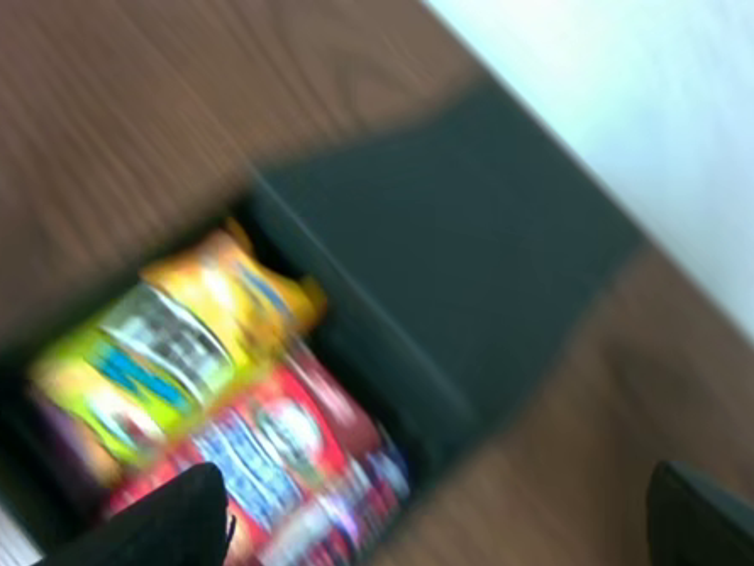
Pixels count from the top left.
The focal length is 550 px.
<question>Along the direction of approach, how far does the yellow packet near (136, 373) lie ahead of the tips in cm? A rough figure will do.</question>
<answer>18 cm.</answer>
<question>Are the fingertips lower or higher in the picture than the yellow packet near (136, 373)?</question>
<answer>Lower.</answer>
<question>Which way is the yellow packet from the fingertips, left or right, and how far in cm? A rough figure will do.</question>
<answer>Left: 16 cm.</answer>
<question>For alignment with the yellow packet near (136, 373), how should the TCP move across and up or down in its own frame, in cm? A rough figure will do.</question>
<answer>Left: 16 cm / down: 9 cm.</answer>
